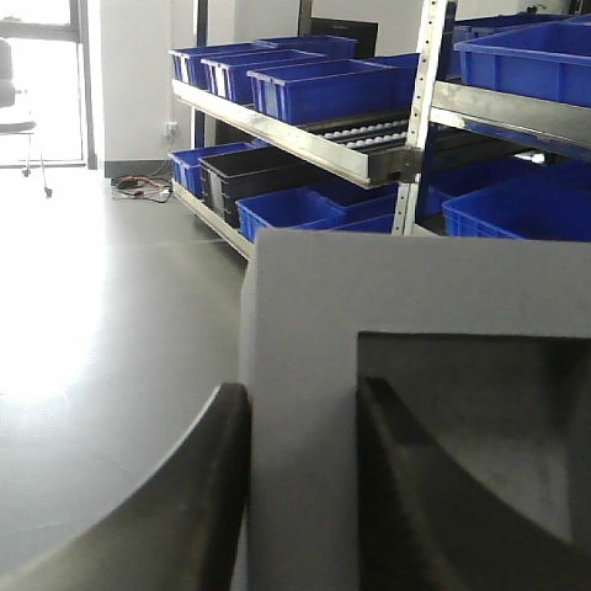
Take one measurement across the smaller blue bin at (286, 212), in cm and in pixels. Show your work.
Real size ~ 38.6 cm
Opposite edges: (240, 220), (332, 205)
Size in the image = sqrt((332 - 240)**2 + (220 - 205)**2) = 93 px
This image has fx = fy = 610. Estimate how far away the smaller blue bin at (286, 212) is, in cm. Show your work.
Distance from the camera = focal length * real size / size in the image = 610 * 38.6 / 93 = 253.2 cm
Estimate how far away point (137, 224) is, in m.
3.331
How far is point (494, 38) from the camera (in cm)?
150.6
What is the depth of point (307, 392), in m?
0.115
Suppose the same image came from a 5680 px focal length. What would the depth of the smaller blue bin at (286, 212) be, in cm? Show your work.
Distance from the camera = focal length * real size / size in the image = 5680 * 38.6 / 93 = 2357.5 cm
